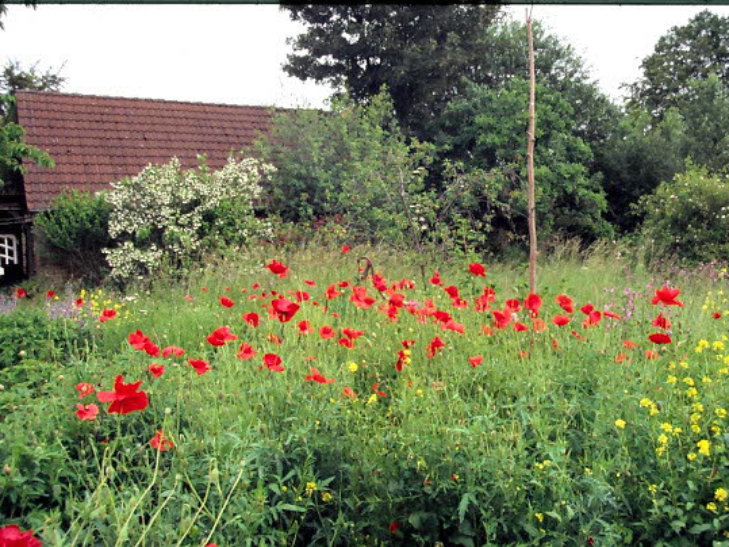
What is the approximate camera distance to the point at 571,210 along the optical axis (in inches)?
385

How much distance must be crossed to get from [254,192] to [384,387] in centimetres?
728

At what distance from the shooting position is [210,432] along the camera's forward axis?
6.82 feet

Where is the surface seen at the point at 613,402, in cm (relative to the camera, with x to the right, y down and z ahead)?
(81, 42, 205)

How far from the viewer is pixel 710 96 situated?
1003 centimetres

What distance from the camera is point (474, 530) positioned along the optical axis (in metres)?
1.76

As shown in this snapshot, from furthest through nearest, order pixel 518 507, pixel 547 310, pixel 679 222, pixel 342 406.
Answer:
pixel 679 222 → pixel 547 310 → pixel 342 406 → pixel 518 507

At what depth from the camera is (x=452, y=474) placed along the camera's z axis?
181cm

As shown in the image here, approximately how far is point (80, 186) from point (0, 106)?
10097 mm

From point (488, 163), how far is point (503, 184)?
2.10m

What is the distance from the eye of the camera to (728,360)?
2.02 metres

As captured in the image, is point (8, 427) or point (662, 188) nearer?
point (8, 427)

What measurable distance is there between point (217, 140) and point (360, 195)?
5170mm

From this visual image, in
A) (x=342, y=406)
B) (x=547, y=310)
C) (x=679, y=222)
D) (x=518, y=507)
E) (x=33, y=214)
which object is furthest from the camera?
(x=33, y=214)

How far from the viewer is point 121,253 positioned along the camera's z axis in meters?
8.43

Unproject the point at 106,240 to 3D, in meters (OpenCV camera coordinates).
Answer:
(-3.75, -0.48, 9.28)

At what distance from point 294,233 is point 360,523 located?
22.8 feet

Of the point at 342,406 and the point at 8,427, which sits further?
the point at 342,406

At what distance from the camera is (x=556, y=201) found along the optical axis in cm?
1013

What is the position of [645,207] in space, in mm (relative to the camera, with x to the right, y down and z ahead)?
(3944, -920, 8780)

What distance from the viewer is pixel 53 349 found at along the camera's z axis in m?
2.93

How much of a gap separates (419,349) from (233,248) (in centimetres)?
489

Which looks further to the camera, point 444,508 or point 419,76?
point 419,76
